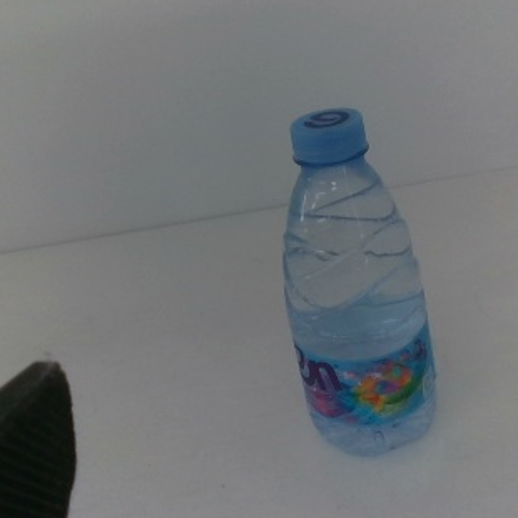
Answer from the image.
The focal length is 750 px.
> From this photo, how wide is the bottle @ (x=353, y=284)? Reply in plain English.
My estimate is 0.061 meters.
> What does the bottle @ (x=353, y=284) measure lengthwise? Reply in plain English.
That's around 0.167 meters.
